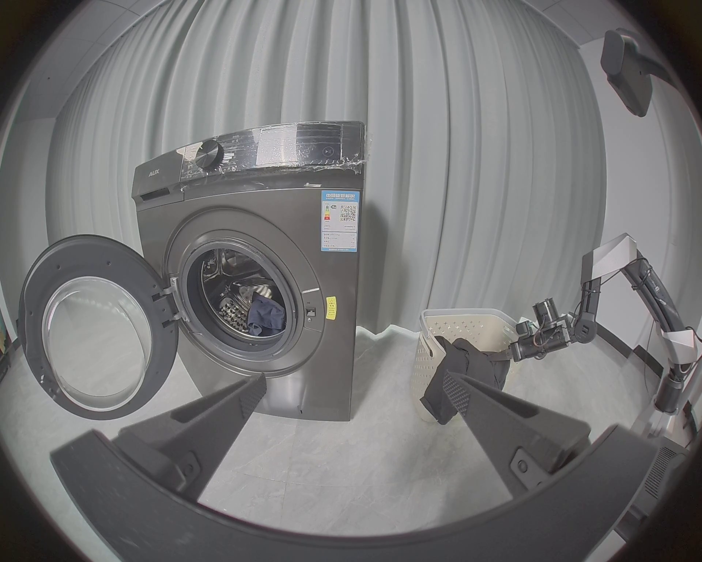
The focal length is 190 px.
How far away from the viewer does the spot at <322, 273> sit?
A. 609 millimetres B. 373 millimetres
B
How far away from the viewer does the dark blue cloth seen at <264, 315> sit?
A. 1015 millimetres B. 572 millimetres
B
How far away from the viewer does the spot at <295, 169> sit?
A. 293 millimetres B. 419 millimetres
A
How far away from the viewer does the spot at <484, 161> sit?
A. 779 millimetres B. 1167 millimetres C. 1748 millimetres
A
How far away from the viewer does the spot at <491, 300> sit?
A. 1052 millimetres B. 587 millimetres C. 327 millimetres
A
